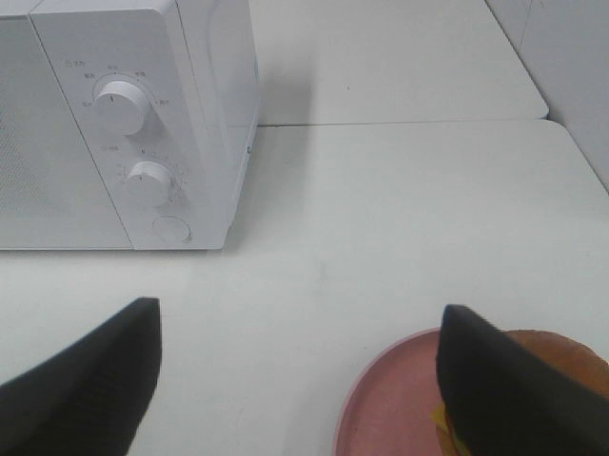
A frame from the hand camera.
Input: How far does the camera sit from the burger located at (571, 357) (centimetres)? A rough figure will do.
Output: 28 centimeters
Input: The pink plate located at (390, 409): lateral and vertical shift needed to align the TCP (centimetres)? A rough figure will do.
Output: right by 7 centimeters and down by 19 centimeters
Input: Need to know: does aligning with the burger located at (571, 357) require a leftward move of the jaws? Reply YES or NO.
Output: NO
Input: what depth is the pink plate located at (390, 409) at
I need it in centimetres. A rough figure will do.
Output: 35 centimeters
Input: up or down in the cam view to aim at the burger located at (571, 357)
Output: down
